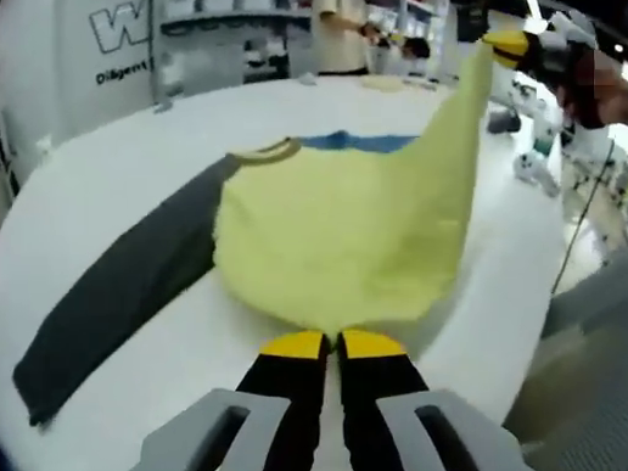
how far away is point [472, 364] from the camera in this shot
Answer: Roughly 16.4cm.
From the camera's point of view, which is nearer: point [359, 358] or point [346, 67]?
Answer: Point [359, 358], it seems.
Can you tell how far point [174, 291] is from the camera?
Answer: Depth: 21.0cm.
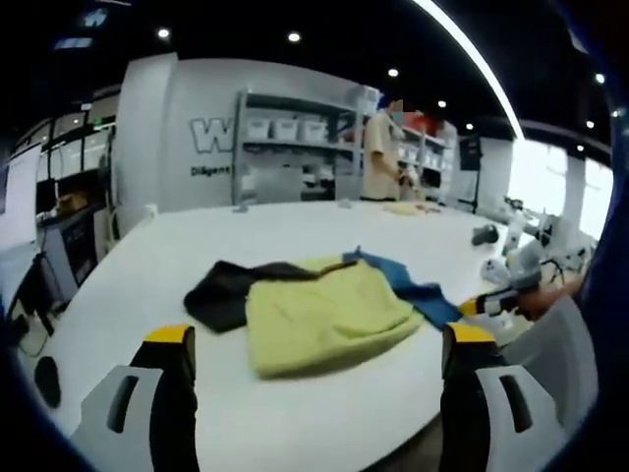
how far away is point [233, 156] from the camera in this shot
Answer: Roughly 246.7cm.
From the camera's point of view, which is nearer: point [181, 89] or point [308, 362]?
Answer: Point [308, 362], it seems.
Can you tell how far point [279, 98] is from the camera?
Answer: Depth: 206.0cm.
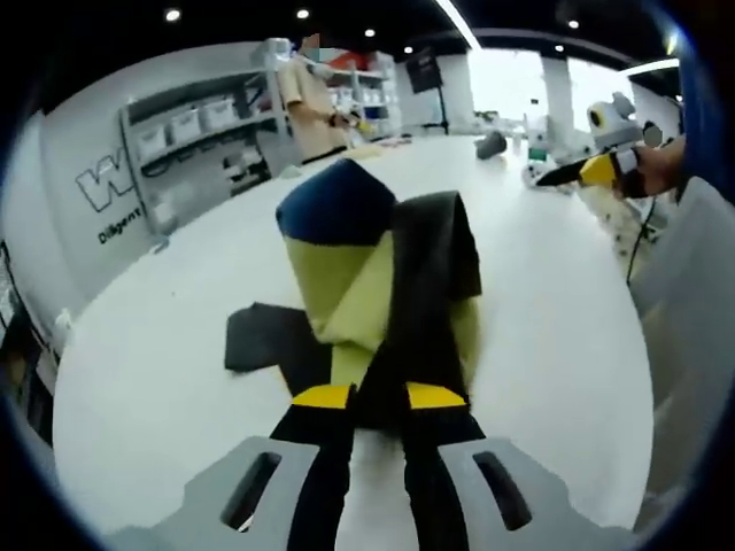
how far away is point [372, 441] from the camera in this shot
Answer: Roughly 12.4cm.
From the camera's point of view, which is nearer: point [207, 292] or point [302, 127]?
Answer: Point [207, 292], it seems.
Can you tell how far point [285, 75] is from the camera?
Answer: Depth: 100.1cm.
